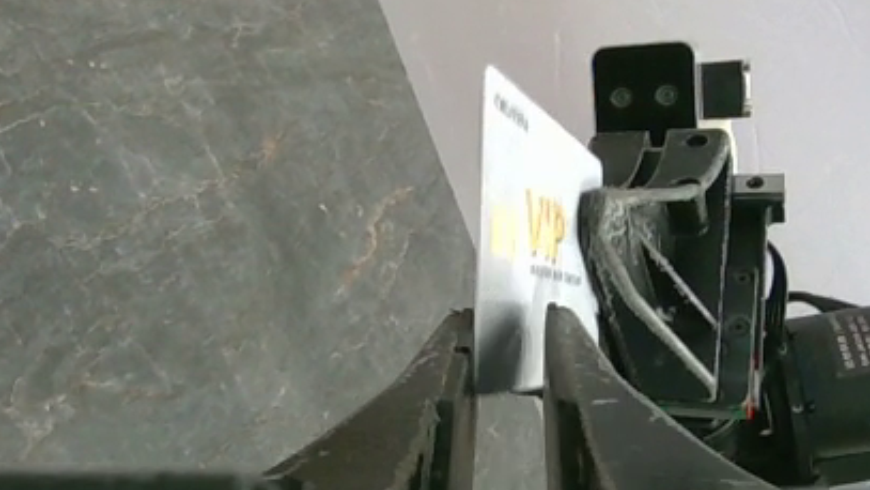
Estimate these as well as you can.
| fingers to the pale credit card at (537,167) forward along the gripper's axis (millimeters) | 30 |
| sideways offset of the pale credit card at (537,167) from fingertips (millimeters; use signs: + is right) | 6 |
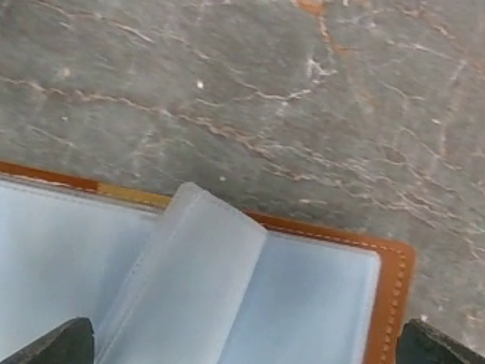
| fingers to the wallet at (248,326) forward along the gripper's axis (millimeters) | 13 |
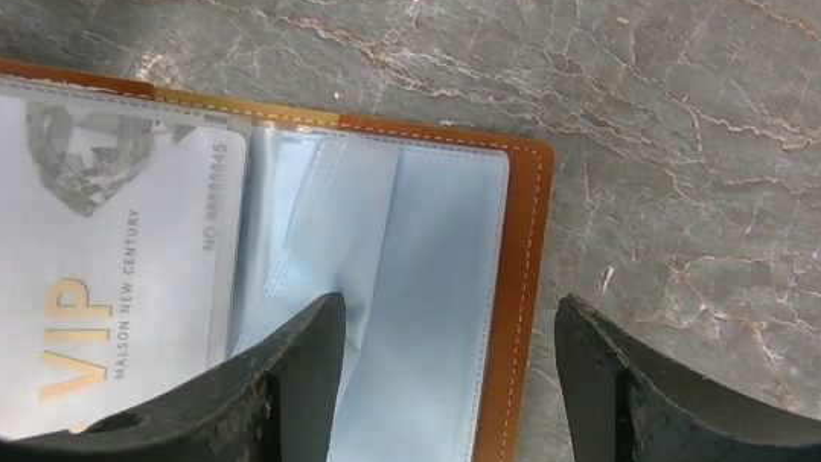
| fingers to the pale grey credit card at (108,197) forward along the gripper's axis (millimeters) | 9 |
